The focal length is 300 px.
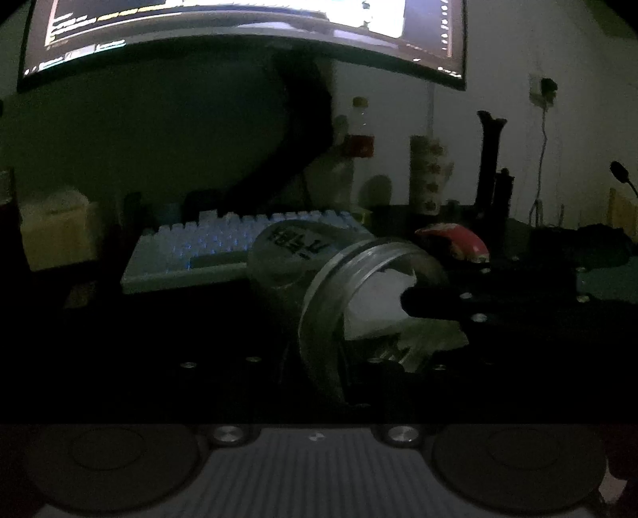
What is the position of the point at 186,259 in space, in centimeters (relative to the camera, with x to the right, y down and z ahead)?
(-13.8, -1.5, 30.4)

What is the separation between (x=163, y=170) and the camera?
1.579 feet

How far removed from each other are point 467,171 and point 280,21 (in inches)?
28.02

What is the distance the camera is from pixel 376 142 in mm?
626

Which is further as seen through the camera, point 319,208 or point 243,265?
point 319,208

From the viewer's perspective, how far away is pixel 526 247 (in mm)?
437

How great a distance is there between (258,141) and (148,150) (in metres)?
0.21

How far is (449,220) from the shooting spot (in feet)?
1.82

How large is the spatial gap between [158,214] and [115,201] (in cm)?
14.8

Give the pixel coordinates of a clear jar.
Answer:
(287, 275)

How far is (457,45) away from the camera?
31.8cm

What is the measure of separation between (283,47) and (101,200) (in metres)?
0.43

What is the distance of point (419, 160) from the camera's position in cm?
52.9

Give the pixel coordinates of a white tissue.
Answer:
(379, 303)

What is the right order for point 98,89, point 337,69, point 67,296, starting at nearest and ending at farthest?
1. point 67,296
2. point 98,89
3. point 337,69

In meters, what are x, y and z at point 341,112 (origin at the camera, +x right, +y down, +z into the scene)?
(0.061, -0.346, 0.571)

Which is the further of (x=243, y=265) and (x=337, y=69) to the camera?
(x=337, y=69)

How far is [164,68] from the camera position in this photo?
0.40 metres

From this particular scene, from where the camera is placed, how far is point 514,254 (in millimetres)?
401
